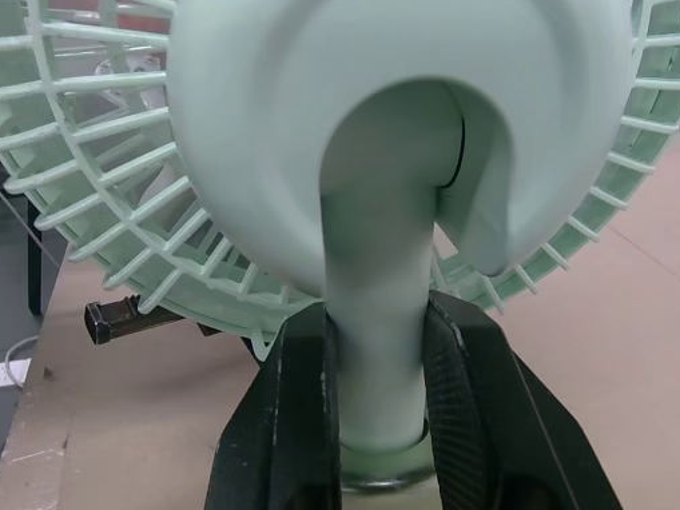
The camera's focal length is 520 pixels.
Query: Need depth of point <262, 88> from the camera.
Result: 55 millimetres
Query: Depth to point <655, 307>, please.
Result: 302 millimetres
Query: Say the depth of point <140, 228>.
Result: 89 millimetres
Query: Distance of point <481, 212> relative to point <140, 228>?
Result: 56 millimetres
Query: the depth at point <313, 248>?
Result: 62 millimetres
